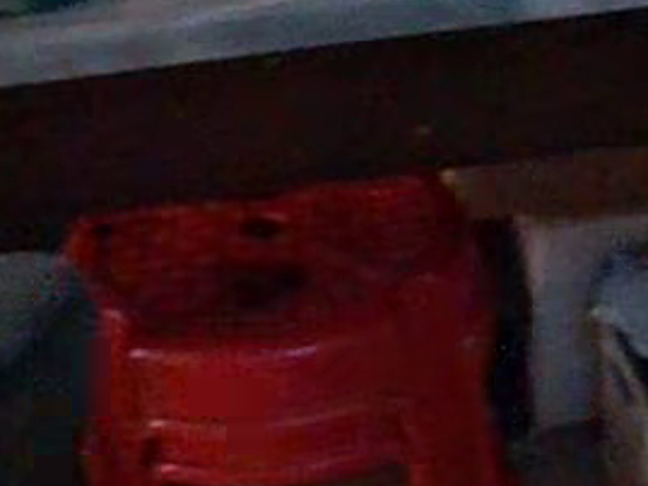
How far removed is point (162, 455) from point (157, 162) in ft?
1.09

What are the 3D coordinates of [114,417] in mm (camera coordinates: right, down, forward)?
(-142, 119, 669)

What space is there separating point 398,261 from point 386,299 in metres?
0.04

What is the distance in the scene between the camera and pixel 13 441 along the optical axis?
3.06 inches

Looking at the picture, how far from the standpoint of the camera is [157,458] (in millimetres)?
668

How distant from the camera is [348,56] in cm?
36.2

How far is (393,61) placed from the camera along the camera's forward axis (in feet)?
1.20

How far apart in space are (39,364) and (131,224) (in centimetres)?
66.4

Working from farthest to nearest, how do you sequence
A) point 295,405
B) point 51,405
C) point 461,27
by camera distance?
1. point 295,405
2. point 461,27
3. point 51,405

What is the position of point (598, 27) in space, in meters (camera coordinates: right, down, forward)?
(0.102, -0.080, 0.362)

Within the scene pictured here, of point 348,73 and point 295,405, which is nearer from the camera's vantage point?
point 348,73

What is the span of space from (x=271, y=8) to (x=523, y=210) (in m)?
0.67

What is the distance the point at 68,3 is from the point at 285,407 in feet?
1.05

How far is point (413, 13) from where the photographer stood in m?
0.36

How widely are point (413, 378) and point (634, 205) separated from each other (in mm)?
441

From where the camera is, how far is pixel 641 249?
982mm

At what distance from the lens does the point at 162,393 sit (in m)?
0.64

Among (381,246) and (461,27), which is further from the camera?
(381,246)

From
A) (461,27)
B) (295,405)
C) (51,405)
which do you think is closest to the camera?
(51,405)

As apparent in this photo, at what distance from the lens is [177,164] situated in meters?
0.39

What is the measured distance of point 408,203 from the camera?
71.4 centimetres

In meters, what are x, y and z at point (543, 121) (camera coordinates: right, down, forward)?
(0.087, -0.048, 0.389)
